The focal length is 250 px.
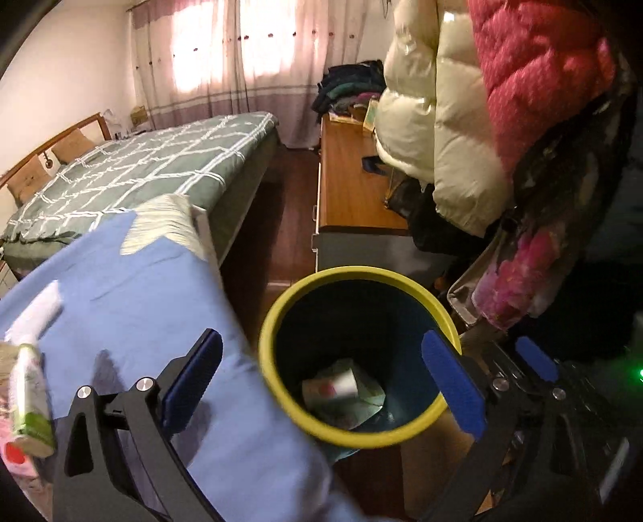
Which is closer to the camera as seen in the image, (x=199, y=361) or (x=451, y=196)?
(x=199, y=361)

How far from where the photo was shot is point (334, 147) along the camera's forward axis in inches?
43.10

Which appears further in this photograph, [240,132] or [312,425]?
[240,132]

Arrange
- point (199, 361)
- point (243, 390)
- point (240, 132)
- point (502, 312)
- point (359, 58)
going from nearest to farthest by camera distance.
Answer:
point (199, 361), point (243, 390), point (502, 312), point (240, 132), point (359, 58)

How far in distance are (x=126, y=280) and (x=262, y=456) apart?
0.837 feet

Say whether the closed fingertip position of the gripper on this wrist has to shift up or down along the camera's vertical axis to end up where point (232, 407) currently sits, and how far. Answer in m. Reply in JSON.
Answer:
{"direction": "down", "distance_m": 0.077}

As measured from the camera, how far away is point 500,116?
0.491 feet

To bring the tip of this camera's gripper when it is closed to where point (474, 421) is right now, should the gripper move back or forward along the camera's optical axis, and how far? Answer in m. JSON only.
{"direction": "back", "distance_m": 0.074}

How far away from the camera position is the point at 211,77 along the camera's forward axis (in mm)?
2049

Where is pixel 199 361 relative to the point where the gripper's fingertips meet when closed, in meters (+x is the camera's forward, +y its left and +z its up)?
(-0.045, 0.047, -0.004)

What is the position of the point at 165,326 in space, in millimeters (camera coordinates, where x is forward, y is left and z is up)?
(207, 153, -62)

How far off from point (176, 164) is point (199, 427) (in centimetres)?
119.5

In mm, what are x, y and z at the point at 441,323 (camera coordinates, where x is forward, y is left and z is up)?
(284, -156, -75)

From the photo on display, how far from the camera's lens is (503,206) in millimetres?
238

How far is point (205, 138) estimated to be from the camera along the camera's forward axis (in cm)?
129.5

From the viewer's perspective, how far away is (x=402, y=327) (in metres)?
0.350

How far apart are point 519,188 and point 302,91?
2.738 meters

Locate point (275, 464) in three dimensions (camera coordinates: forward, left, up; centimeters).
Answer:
(13.2, 3.2, -14.3)

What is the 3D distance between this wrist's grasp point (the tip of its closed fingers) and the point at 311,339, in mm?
256

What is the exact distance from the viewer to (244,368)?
18.9cm

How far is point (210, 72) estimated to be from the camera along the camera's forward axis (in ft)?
6.555

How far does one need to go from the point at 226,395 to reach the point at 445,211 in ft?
1.051

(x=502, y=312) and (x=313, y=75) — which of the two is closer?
(x=502, y=312)

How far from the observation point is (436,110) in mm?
234

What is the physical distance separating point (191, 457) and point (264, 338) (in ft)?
0.498

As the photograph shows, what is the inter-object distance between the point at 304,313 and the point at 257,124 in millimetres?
1618

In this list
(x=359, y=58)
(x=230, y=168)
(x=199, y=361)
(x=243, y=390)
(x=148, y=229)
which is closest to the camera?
(x=199, y=361)
